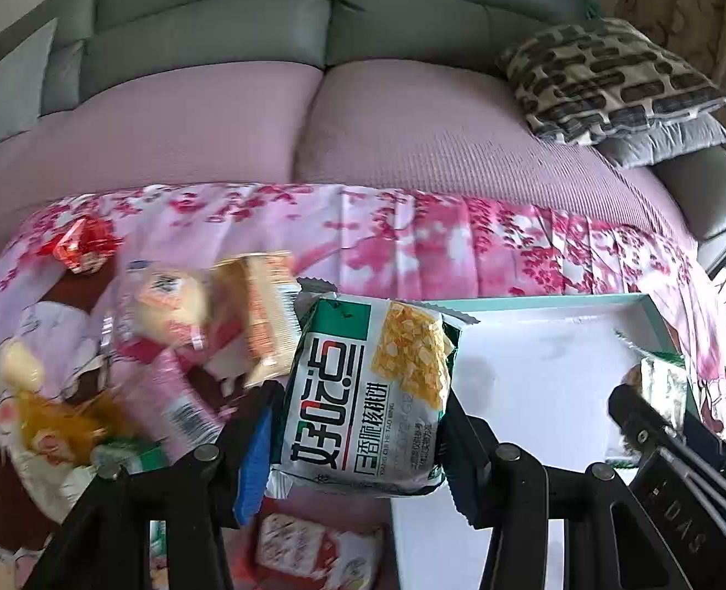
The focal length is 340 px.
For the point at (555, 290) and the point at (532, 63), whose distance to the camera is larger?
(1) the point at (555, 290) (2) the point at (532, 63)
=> (2)
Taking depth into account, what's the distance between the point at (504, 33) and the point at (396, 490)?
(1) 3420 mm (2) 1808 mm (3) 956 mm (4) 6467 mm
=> (3)
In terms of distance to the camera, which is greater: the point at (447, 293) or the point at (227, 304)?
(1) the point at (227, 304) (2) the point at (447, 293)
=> (2)
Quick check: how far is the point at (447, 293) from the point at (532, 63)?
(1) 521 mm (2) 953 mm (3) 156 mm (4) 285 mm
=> (1)
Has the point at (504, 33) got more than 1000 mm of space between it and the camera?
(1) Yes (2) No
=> (2)
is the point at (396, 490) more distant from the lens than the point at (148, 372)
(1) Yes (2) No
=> (2)
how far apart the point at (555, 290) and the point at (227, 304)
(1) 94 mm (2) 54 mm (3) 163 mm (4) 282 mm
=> (4)
